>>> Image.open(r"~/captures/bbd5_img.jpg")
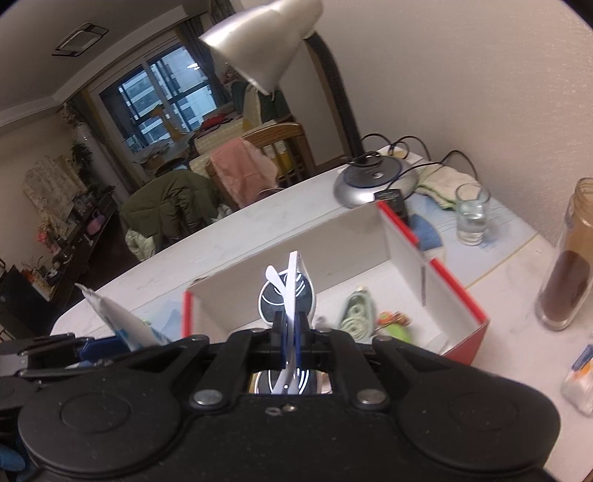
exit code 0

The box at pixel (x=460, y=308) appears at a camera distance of 20.9 cm.
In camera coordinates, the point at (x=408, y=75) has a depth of 51.0 cm.
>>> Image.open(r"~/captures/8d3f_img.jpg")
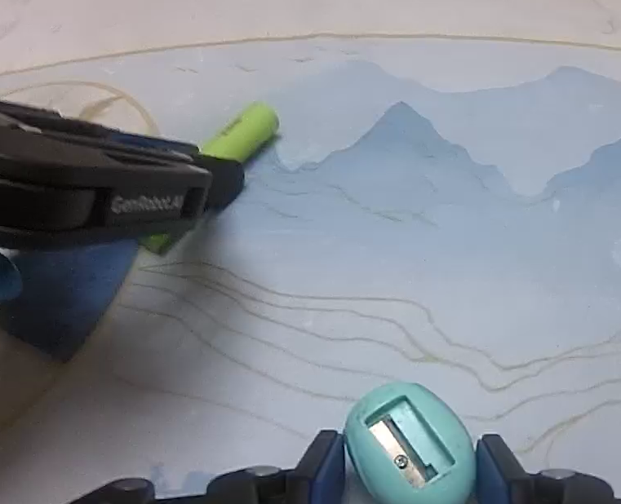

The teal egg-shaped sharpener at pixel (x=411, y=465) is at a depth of 13.3 cm.
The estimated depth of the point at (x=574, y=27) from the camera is 31.6 cm.
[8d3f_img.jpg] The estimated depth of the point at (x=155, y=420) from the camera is 19.9 cm.
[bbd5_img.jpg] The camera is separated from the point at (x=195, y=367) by 7.6 cm.
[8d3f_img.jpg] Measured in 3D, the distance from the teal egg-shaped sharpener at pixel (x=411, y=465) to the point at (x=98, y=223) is 9.2 cm.
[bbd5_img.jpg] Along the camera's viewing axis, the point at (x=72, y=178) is 312.0 cm out.
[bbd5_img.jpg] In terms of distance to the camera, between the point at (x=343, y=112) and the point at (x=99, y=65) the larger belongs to the point at (x=99, y=65).
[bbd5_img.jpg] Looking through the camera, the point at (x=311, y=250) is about 35.3 cm away.
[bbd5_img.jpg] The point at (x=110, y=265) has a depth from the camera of 275.1 cm.
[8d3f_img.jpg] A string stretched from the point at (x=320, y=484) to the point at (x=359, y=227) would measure 14.5 cm.
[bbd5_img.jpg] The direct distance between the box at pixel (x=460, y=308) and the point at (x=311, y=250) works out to 19.7 cm.
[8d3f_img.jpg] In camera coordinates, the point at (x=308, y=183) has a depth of 25.8 cm.
